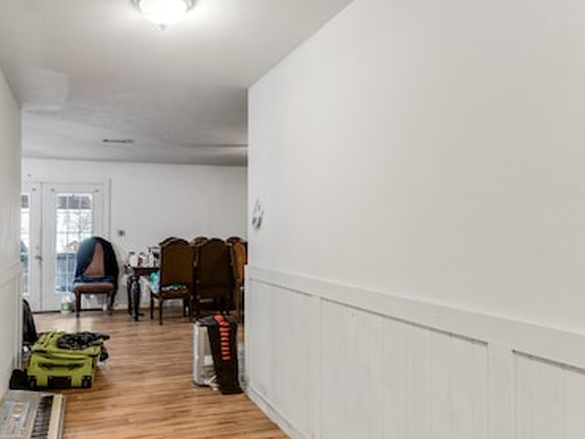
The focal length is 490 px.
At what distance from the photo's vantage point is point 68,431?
2.83m

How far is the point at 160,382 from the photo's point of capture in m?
3.84

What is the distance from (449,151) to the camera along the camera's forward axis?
1769mm

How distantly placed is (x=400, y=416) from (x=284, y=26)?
75.7 inches

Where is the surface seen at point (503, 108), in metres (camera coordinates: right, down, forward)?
(0.62, -0.33, 1.56)

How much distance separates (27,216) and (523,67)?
6.90 meters

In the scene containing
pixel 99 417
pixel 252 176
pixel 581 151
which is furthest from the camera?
pixel 252 176

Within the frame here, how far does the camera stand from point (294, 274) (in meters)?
2.92

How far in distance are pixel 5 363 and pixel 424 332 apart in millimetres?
2994

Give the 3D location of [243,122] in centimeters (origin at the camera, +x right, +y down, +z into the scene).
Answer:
(-49, -94, 480)

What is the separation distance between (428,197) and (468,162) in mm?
214

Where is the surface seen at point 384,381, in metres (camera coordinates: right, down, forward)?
(0.37, 0.67, 2.09)

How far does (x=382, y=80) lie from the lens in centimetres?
212

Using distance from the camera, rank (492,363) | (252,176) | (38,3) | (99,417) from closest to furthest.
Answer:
(492,363), (38,3), (99,417), (252,176)

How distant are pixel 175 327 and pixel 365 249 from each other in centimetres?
429

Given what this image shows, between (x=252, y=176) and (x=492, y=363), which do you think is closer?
(x=492, y=363)

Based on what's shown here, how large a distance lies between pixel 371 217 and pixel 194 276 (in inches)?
172

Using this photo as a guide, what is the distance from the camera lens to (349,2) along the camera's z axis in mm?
2343

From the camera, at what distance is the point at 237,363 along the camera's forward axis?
12.6 feet

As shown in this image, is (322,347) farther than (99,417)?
No

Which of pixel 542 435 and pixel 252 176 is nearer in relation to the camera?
pixel 542 435

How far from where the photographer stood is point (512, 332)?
1503 millimetres

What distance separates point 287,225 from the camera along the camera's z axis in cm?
303
